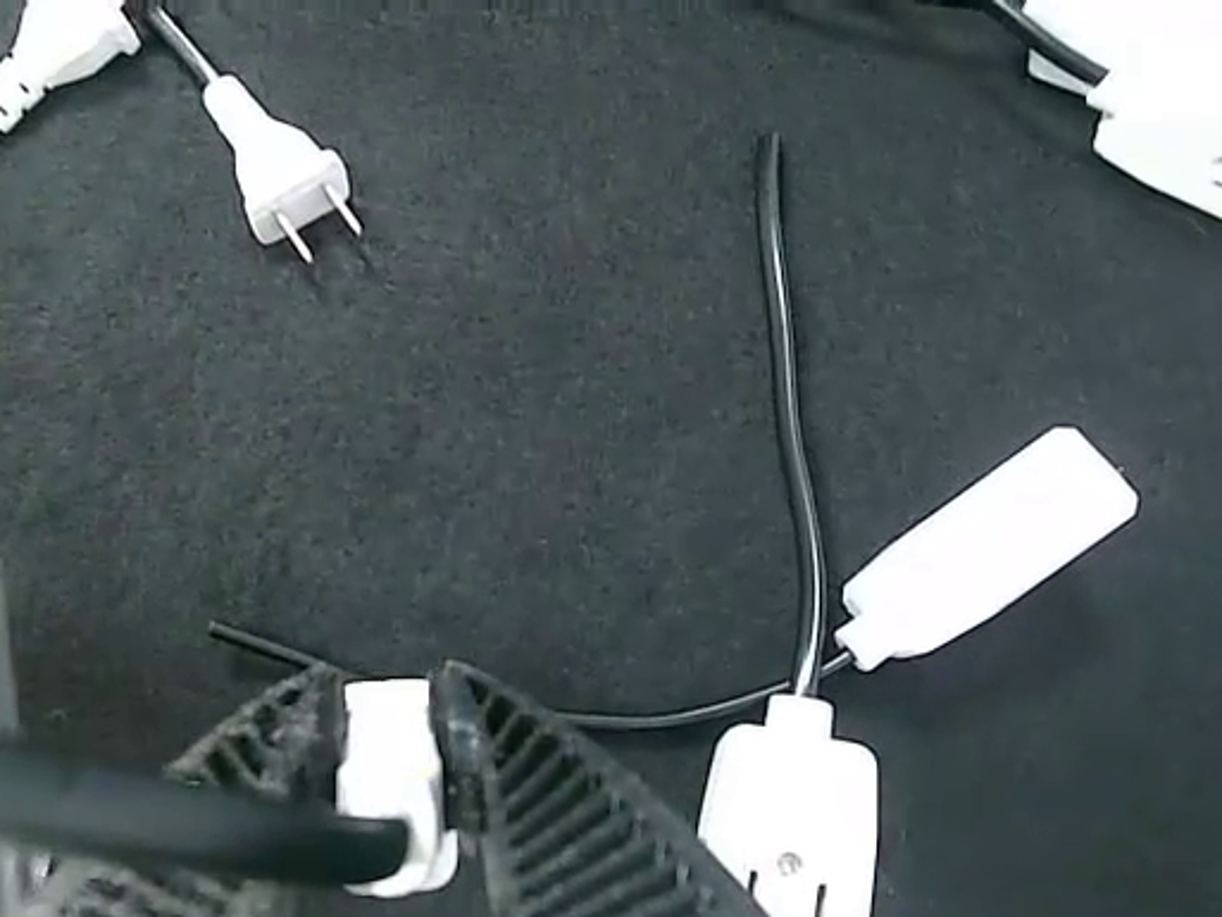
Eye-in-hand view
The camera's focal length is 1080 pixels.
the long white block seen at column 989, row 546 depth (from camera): 19.8 cm.
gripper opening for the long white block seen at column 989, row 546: 2.1 cm.
